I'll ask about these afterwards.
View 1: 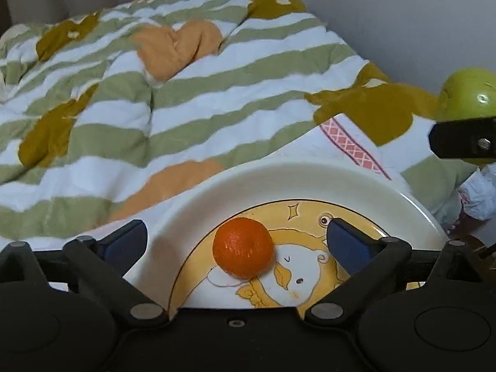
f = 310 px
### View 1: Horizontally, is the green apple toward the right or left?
right

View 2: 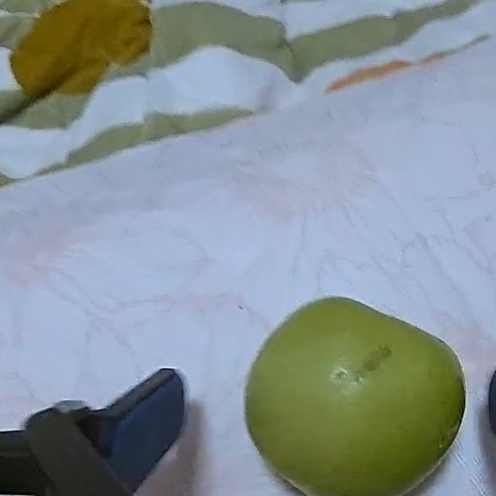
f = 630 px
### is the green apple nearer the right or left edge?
right

